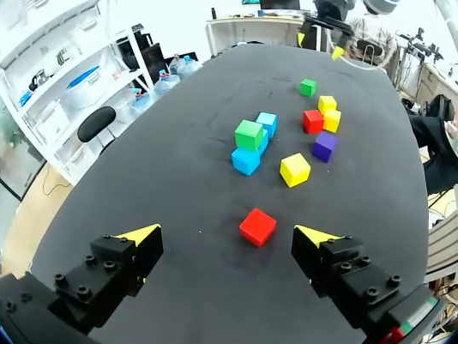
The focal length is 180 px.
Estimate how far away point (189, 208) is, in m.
0.245
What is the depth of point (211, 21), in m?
2.244
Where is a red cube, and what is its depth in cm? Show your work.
Location: (258, 226)
Edge pixels: (248, 240), (267, 214)
Size in the image = sqrt((267 - 248)^2 + (240 - 214)^2) = 32 px
Actual size ≈ 3.5 cm
Depth = focal length * actual size / size in the image = 180 * 3.5 / 32 = 19.7 cm
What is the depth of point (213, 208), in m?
0.240
